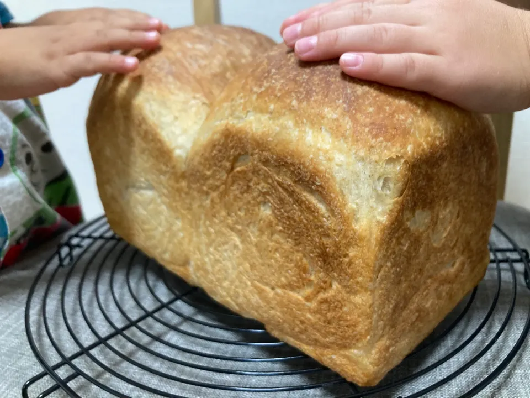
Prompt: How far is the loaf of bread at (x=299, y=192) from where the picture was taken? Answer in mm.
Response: 290 millimetres

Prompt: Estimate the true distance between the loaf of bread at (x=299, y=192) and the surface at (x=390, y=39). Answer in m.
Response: 0.074 metres

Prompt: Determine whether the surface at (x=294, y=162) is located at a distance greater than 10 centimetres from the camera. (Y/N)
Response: Y

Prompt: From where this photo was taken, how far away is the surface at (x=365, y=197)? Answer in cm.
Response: 27.6 centimetres

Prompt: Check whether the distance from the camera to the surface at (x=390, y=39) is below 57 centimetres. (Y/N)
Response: Y

